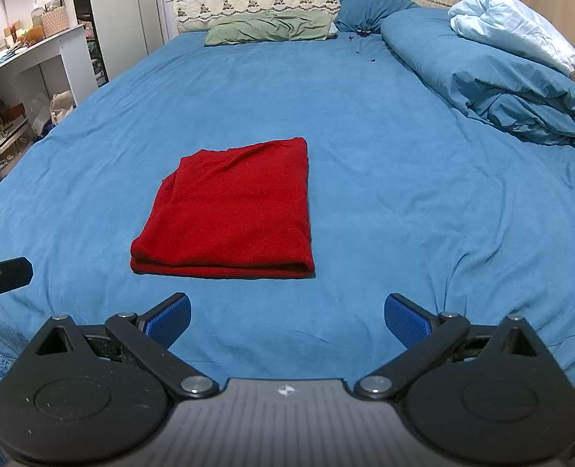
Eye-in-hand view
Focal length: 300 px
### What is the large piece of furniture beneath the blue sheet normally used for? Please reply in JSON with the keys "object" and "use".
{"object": "bed", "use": "sleeping or resting"}

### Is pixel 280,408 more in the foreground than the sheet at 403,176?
yep

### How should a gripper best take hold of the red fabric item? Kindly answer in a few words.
Pinch an edge or corner gently.

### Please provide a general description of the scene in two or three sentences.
The photo looks down on a bed covered with a blue sheet, on which a piece of red fabric has been laid out. Rumpled bedding in blue and white lies at the far right, and a white desk or shelf stands at the left. The dark parts of a gripper with blue-edged tips are visible along the bottom of the image.

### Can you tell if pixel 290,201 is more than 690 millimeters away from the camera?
nope

